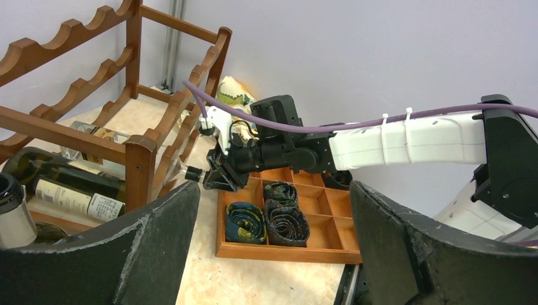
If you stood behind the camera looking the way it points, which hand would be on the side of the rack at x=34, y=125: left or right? Left.
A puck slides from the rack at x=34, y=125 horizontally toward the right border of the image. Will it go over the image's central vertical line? Yes.
